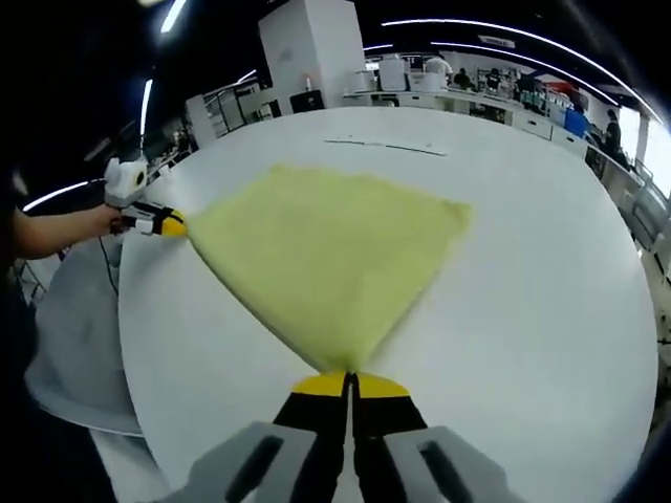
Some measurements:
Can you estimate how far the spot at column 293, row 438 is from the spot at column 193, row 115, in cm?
Estimated: 646.5 cm.
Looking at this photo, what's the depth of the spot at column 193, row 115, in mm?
It's about 3554 mm away.
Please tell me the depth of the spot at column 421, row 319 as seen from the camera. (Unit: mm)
Its depth is about 145 mm.
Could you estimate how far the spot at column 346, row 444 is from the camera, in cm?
Somewhere near 9.6 cm.
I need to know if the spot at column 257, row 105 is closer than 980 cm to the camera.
yes
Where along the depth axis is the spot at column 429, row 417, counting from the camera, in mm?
Approximately 101 mm.
